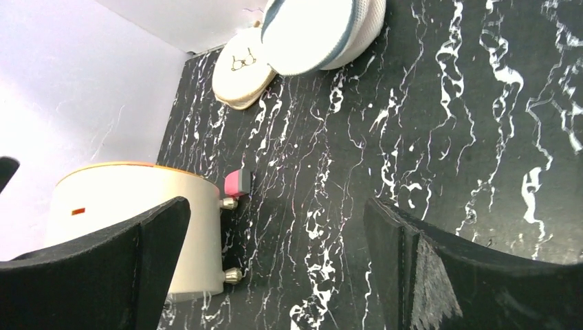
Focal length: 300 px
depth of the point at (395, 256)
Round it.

11 centimeters from the camera.

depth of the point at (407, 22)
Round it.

41 centimeters from the camera.

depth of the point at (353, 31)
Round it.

37 centimeters from the camera.

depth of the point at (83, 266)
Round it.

7 centimeters from the camera.

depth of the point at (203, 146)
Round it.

68 centimeters from the camera.

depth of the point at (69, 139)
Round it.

70 centimeters from the camera.

